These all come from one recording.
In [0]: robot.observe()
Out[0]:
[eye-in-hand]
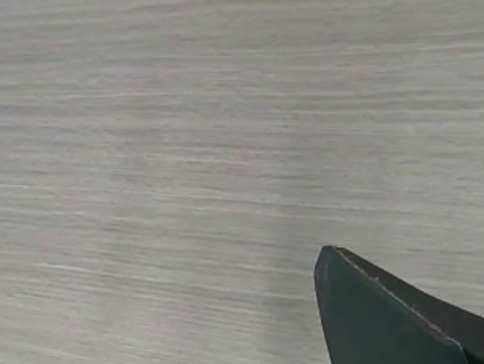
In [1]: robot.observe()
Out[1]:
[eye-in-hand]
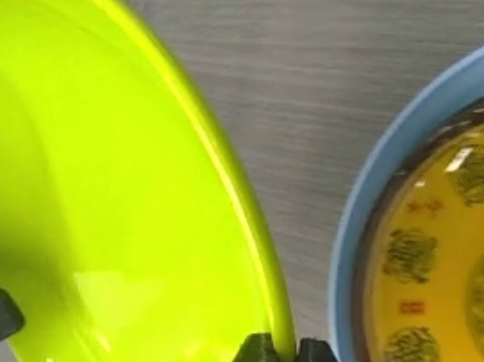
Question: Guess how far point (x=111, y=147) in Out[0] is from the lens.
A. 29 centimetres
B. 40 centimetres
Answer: B. 40 centimetres

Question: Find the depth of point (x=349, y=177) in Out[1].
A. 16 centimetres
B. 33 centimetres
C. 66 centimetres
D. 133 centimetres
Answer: B. 33 centimetres

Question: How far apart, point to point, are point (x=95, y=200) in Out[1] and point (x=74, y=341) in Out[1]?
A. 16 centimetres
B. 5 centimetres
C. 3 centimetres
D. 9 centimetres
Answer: B. 5 centimetres

